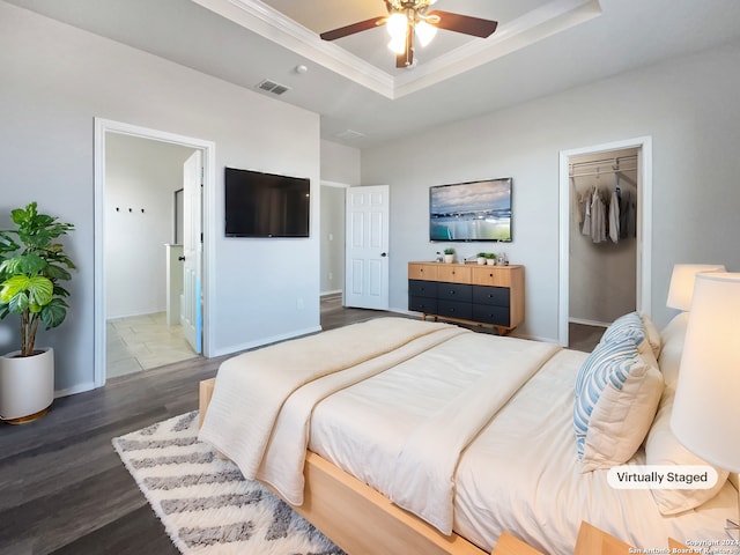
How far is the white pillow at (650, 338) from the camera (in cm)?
152.7
